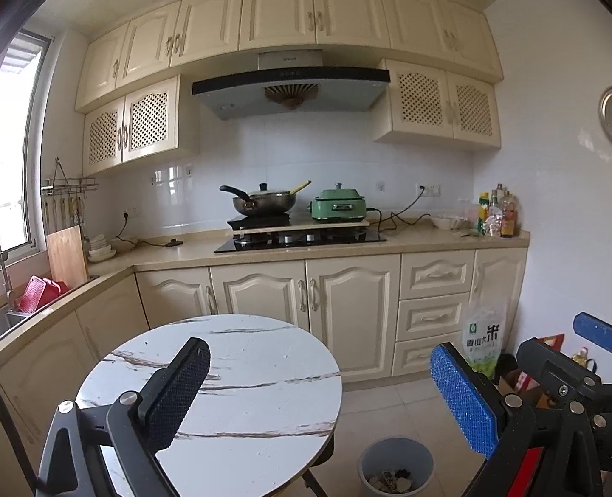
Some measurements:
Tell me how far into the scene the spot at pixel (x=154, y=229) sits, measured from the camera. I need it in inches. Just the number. 60.8
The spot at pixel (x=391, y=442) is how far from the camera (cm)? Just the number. 73.3
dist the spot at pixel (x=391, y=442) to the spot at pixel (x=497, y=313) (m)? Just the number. 0.912
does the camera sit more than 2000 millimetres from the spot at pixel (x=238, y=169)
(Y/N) N
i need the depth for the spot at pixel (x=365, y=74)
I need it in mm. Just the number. 1004
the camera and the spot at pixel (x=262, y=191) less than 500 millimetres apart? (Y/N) N
